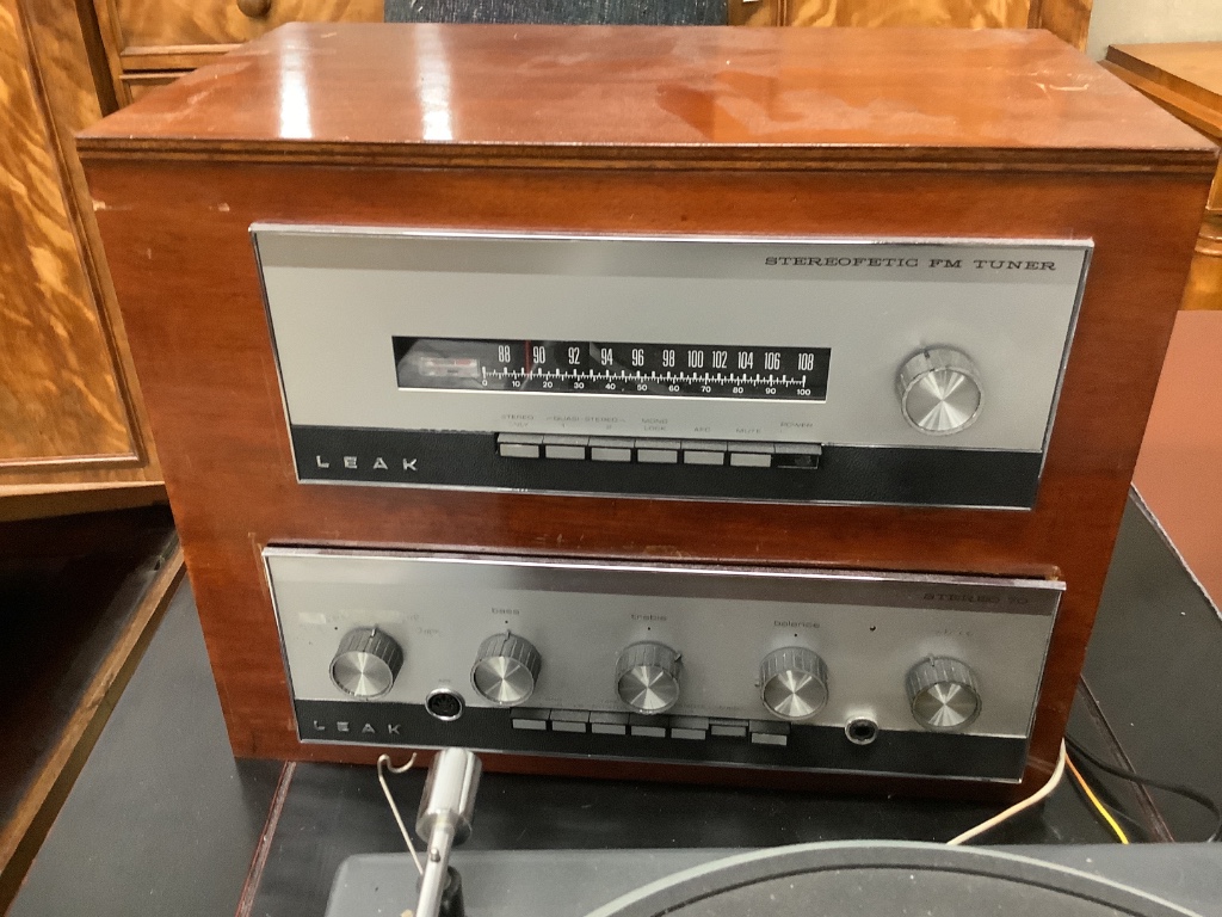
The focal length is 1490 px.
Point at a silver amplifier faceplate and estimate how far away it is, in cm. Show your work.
Position in the image: (679, 621)
Endpoints: (283, 633), (1040, 670)
Size in the image = √((1040 - 283)² + (670 - 633)²) = 758 px
True size ≈ 31.7 cm
Distance = focal length · true size / size in the image = 1490 · 31.7 / 758 = 62.3 cm
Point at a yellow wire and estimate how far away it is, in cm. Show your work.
Position in the image: (1098, 804)
Endpoints: (1066, 758), (1127, 843)
Size in the image = √((1127 - 1066)² + (843 - 758)²) = 105 px
True size ≈ 4.4 cm
Distance = focal length · true size / size in the image = 1490 · 4.4 / 105 = 62.4 cm
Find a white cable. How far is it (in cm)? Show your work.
Position in the image: (1017, 805)
Endpoints: (948, 845), (1065, 768)
Size in the image = √((1065 - 948)² + (845 - 768)²) = 140 px
True size ≈ 6.0 cm
Distance = focal length · true size / size in the image = 1490 · 6.0 / 140 = 63.9 cm
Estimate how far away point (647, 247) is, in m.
0.54
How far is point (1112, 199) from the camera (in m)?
0.53
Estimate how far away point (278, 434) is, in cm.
59.5
